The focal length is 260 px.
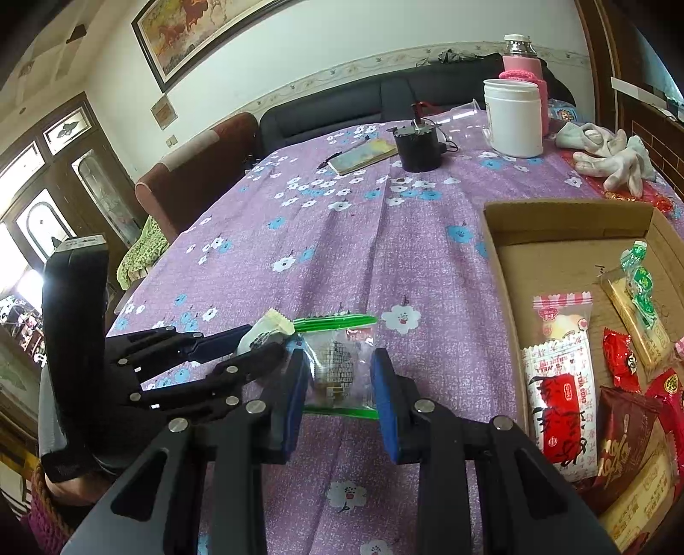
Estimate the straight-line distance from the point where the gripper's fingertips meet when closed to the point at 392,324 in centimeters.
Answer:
5.7

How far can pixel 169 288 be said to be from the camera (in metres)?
0.328

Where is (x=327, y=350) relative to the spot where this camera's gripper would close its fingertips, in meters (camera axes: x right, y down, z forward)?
(-0.007, -0.007, -0.010)

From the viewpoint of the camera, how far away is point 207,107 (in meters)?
1.550

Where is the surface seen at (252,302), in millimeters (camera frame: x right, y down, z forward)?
(-83, 15, 240)

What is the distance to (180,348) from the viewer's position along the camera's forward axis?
15.9 cm

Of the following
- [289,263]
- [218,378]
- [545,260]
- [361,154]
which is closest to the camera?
[218,378]

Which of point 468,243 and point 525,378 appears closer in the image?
point 525,378

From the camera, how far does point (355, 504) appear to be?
102 mm

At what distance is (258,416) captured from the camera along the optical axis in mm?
70

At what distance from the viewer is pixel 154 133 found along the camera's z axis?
1797mm

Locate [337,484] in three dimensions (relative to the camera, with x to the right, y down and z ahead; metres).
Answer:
(-0.001, 0.107, 0.113)

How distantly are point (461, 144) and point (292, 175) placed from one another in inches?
12.12

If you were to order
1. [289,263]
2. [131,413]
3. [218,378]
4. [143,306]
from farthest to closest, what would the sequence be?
[143,306]
[289,263]
[218,378]
[131,413]

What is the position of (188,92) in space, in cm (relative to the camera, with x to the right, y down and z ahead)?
(-123.7, -159.8, 143.7)

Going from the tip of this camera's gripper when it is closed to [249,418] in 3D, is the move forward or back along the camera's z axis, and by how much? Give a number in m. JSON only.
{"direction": "back", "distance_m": 0.060}

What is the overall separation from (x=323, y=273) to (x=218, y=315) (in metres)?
0.118

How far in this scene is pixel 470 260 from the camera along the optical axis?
0.185 m

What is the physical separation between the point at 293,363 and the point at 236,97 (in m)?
2.106

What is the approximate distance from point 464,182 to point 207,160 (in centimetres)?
147.9

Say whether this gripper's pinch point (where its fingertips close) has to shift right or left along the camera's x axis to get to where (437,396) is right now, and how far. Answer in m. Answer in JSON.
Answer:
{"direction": "right", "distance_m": 0.053}

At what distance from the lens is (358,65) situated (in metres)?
1.140

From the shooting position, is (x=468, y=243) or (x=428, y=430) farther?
(x=468, y=243)

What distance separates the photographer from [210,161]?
127.5 centimetres

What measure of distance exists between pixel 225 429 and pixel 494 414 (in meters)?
0.126

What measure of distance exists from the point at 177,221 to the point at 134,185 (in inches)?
88.50

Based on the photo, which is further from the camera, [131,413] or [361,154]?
[361,154]
